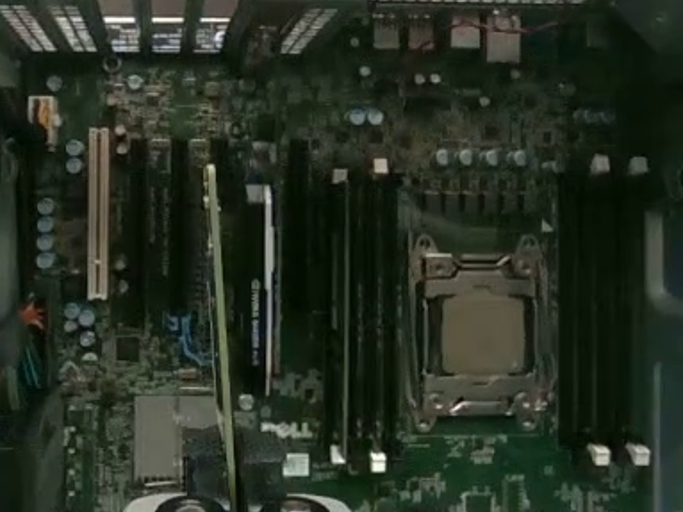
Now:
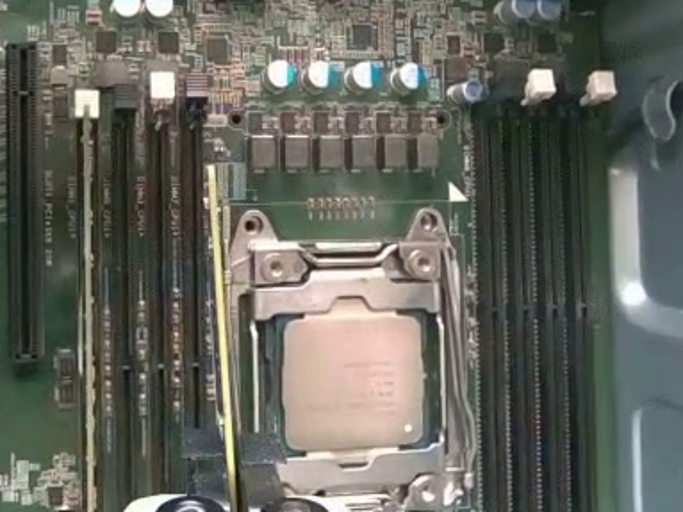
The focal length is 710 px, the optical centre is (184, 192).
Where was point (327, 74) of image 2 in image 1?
[470, 157]
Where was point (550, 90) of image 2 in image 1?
[606, 169]
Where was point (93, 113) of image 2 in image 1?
[341, 181]
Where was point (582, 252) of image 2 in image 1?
[625, 264]
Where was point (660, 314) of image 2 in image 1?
[674, 303]
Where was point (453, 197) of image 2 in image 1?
[545, 228]
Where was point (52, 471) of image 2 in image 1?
[307, 379]
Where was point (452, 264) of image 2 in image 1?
[543, 269]
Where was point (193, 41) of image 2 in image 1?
[391, 136]
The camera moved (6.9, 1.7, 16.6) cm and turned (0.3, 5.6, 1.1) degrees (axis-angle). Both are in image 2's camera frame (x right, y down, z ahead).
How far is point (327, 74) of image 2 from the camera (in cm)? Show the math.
Match in image 1: (470, 157)
Lens distortion: small
Corrected for the turn = (470, 157) rotated by (-0.3, -5.6, -1.1) degrees = (391, 157)
Disparity in y = 157 - 74 = 83 px
Pixels from centre = 157 - 192 = -35 px
Depth = (focal length · move down - pixels from centre · move ahead) / disparity = (710 · 1.7 - (-35) · 16.6) / 83 = (1207 - (-581)) / 83 = 1788 / 83 = 21.5 cm
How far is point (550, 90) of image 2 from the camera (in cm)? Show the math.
Match in image 1: (606, 169)
Lens distortion: small
Corrected for the turn = (606, 169) rotated by (-0.3, -5.6, -1.1) degrees = (516, 167)
Disparity in y = 167 - 90 = 77 px
Pixels from centre = 167 - 192 = -25 px
Depth = (focal length · move down - pixels from centre · move ahead) / disparity = (710 · 1.7 - (-25) · 16.6) / 77 = (1207 - (-415)) / 77 = 1622 / 77 = 21.1 cm
